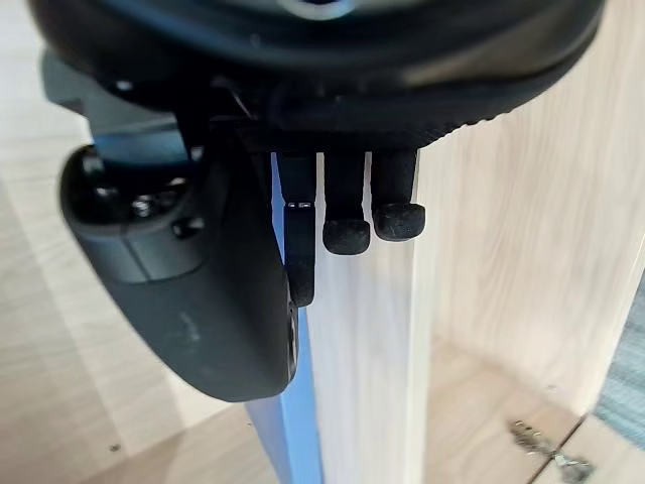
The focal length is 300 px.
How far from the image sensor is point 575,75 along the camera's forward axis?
35.5cm

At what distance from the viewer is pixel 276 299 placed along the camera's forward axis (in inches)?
2.89

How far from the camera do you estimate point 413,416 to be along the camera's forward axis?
153 mm

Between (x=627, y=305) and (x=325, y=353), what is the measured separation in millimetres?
408

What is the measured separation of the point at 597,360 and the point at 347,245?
1.618 ft

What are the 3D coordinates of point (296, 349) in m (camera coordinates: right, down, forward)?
(-0.011, 0.035, 0.103)

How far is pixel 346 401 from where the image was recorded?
21.7cm

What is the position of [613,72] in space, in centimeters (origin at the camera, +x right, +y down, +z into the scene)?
(31.7, -19.3, 32.9)

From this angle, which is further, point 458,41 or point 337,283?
point 337,283

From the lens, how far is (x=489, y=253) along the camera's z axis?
0.50 metres

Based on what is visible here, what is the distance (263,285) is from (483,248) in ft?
1.70

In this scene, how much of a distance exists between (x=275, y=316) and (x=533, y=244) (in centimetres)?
48.0

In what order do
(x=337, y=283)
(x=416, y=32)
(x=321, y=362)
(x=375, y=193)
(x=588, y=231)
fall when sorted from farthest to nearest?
(x=588, y=231), (x=321, y=362), (x=337, y=283), (x=375, y=193), (x=416, y=32)

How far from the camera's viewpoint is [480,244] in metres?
0.51

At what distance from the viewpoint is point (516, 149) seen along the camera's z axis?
0.43 metres

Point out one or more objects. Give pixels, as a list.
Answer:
- folder (292, 434)

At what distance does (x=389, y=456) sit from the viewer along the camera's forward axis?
7.15 inches

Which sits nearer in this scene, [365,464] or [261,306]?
[261,306]
